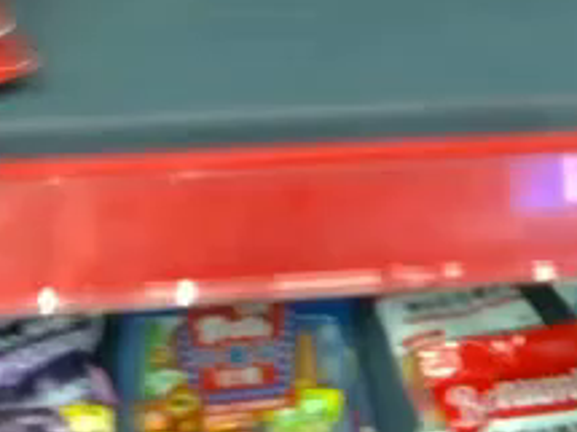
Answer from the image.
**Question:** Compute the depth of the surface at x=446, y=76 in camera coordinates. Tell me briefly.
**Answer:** Roughly 8.9 inches from the viewpoint.

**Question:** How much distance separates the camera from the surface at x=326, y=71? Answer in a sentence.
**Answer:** I'd estimate 8.9 inches.

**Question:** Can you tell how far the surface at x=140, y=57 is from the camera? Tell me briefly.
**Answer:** 9.1 inches or so.

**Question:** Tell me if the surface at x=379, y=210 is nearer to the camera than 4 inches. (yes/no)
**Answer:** no

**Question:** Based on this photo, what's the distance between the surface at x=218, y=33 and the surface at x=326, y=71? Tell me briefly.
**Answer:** Straight line: 1.3 inches.

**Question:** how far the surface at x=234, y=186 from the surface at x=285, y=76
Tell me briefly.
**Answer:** About 1.4 inches.

